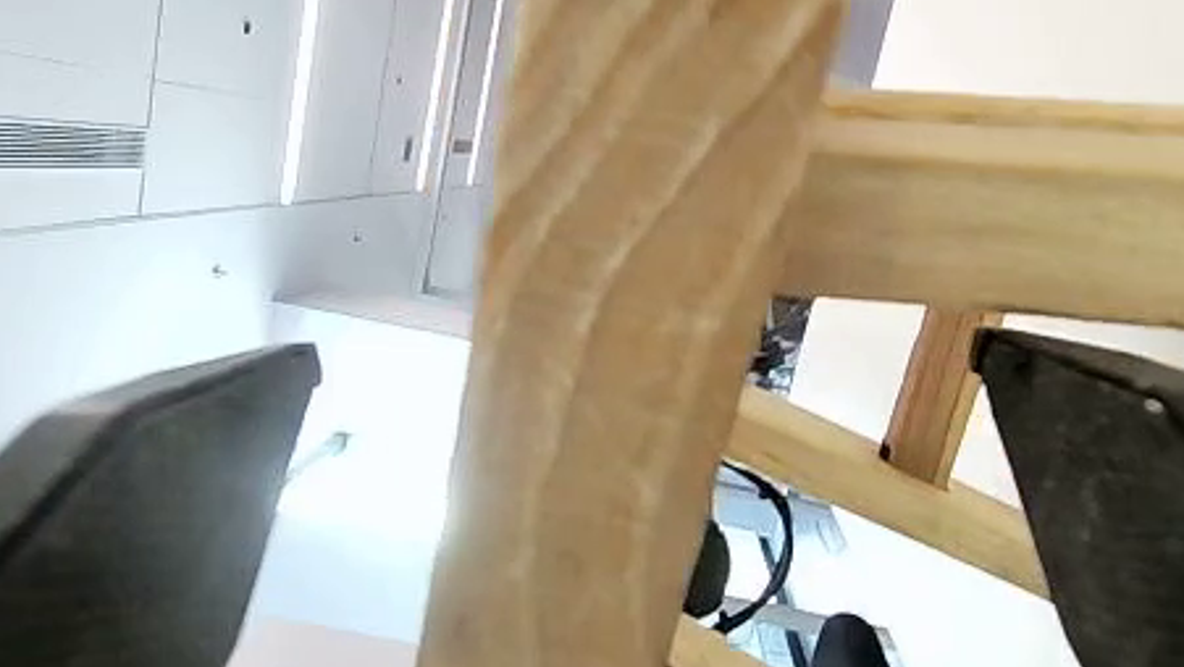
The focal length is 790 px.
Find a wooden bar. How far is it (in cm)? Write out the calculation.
Pixel: (673, 59)
Endpoints: (473, 351), (735, 392)
Span in pixels = √((735 - 473)² + (392 - 351)²) = 265 px
Physical span ≈ 2.4 cm
Depth = focal length × physical span / span in pixels = 790 × 2.4 / 265 = 7.2 cm
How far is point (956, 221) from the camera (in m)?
0.077
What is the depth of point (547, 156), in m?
0.069
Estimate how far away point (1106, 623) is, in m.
0.077
